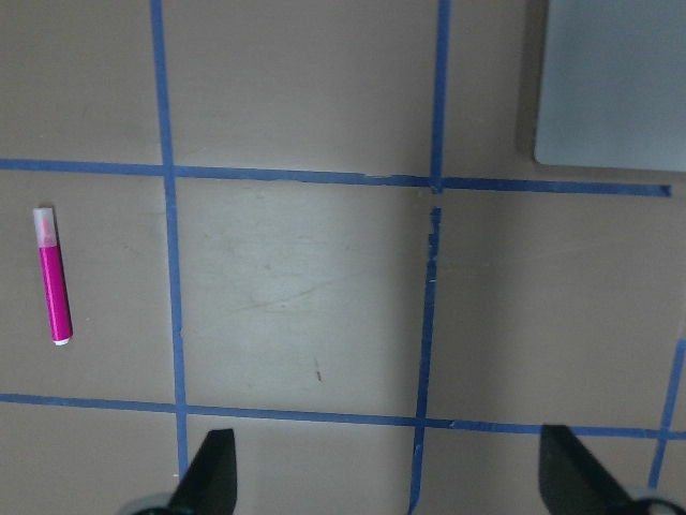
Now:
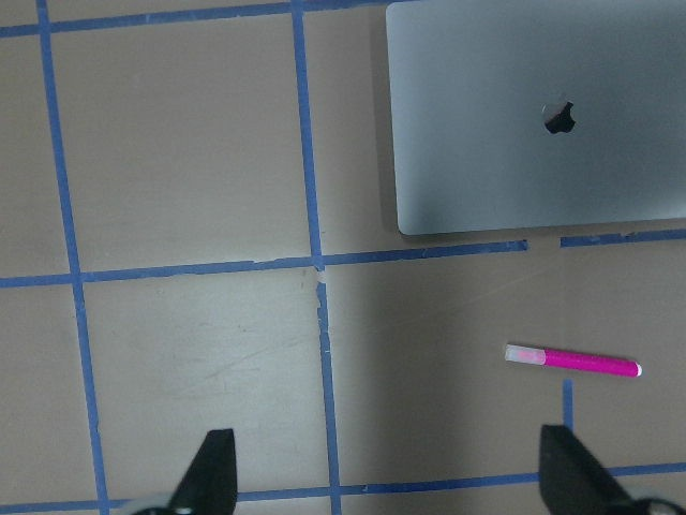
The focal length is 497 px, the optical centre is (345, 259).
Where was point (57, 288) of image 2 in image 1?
[147, 179]
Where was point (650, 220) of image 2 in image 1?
out of view
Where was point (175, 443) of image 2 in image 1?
[261, 357]
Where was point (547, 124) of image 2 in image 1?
out of view
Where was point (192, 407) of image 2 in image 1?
[284, 323]
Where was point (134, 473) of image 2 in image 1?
[214, 382]
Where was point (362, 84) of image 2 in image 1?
out of view
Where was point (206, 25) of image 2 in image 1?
out of view
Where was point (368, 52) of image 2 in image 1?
out of view
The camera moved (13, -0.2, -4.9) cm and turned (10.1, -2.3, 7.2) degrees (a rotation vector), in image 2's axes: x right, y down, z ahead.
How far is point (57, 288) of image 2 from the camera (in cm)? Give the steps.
Same point in image 1: (147, 179)
Lens distortion: small
Corrected for the turn = (147, 179) rotated by (-10.1, 2.3, -7.2) degrees = (168, 291)
Disparity in x = 168 - 57 = 111 px
Pixels from centre = 168 - 345 = -177 px
Depth = (focal length * move right - pixels from centre * move ahead) / disparity = (497 * 13 - (-177) * (-4.9)) / 111 = (6461 - 867.3) / 111 = 5593.7 / 111 = 50.4 cm
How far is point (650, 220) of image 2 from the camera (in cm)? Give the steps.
Same point in image 1: out of view, so can't triangulate
Estimated depth ~ 48.3 cm
